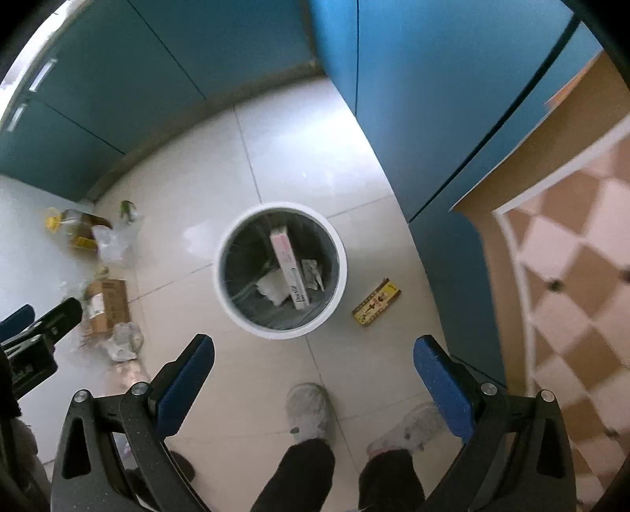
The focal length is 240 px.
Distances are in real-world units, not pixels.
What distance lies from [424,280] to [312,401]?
1.244 feet

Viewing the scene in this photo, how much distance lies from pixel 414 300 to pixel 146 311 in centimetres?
74.8

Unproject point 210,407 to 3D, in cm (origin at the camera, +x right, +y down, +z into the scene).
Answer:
(-28.9, 40.1, 55.6)

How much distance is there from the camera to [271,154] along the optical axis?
60.1 cm

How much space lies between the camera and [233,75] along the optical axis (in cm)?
54.7

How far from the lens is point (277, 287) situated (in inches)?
18.03

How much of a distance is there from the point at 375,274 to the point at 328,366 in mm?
238

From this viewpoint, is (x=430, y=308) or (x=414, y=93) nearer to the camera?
(x=414, y=93)

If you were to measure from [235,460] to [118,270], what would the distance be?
719mm

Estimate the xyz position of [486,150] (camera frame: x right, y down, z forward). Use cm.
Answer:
(18.1, -12.0, 18.9)

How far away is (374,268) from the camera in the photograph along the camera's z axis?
21.60 inches

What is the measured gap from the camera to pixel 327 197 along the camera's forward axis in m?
0.57

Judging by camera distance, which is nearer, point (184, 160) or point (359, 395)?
point (359, 395)

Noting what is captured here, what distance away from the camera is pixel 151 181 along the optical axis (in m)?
0.65

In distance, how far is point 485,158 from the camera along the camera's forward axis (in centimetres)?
19.6

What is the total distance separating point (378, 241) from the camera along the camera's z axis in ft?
1.82

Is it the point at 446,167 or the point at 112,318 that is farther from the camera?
the point at 112,318

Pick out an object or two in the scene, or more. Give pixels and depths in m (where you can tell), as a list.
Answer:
- small yellow box (377, 302): 0.539 m
- cardboard box (110, 303): 0.562 m
- checkered orange panel (570, 275)
- long white box (289, 268)
- white round trash bin (338, 244)
- oil bottle (79, 228)
